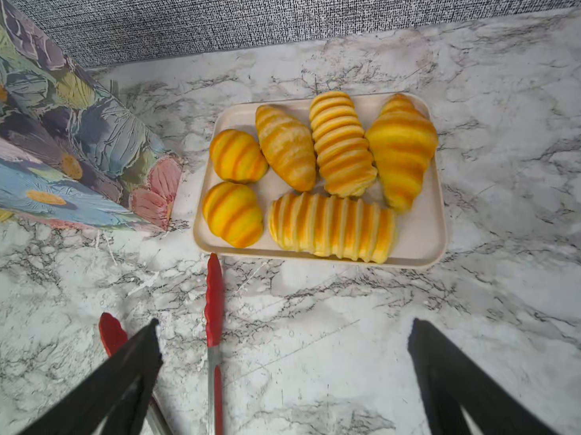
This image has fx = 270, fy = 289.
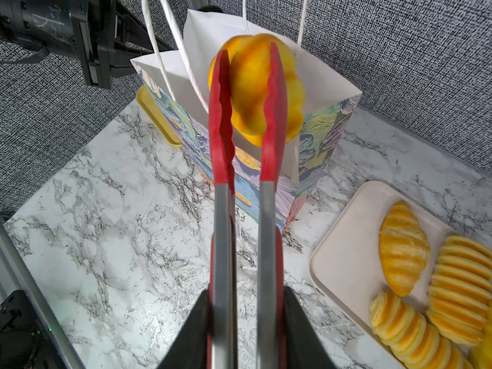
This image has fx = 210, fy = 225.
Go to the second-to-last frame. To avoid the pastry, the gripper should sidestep left.
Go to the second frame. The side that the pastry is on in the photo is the right.
